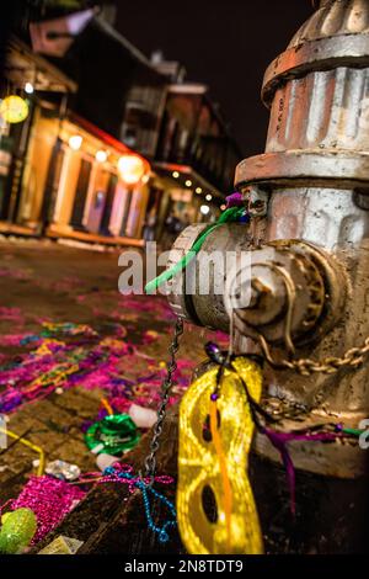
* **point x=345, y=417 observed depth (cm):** 49.2
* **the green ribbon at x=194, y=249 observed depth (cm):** 55.9
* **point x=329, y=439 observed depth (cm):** 45.8
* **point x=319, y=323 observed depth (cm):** 47.0
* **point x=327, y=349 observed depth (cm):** 48.4
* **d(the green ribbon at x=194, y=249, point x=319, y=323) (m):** 0.161
